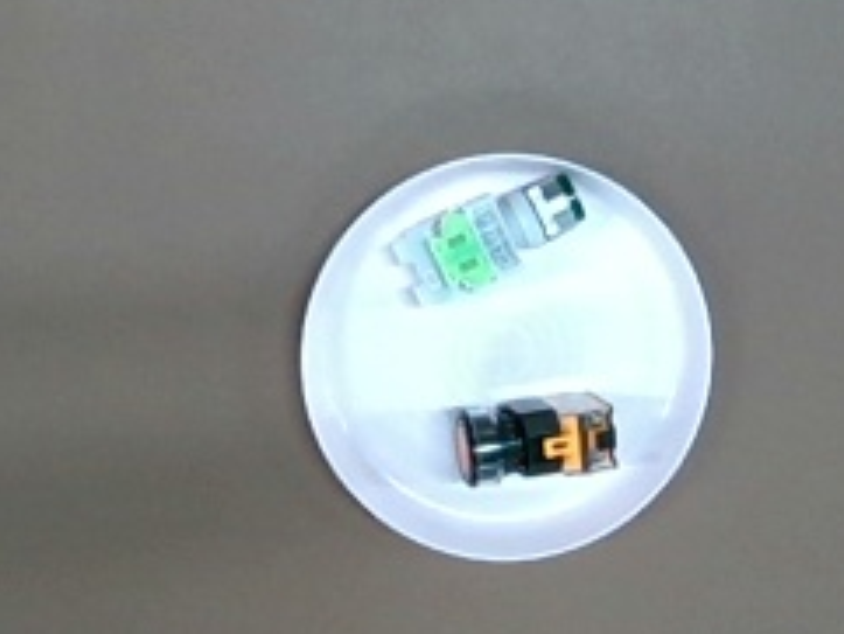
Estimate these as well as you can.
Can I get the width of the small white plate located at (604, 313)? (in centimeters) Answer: Approximately 18.3 cm.
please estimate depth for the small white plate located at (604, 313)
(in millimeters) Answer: Looks like 620 mm.
